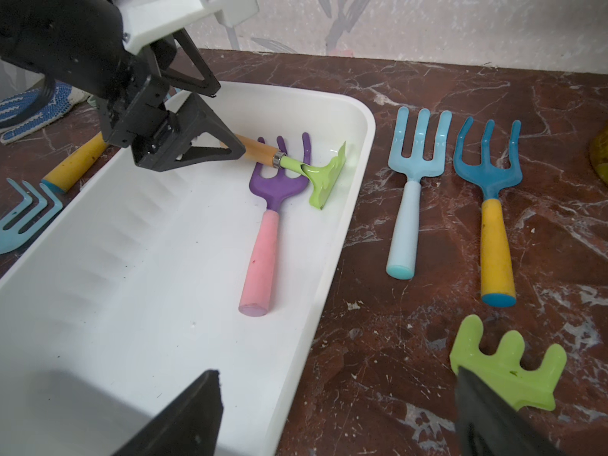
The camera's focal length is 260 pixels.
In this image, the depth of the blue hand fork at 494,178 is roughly 11 in.
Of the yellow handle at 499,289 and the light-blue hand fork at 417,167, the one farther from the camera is the light-blue hand fork.
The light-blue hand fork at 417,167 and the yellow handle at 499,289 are 6 in apart.
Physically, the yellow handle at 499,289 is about 4 in in length.
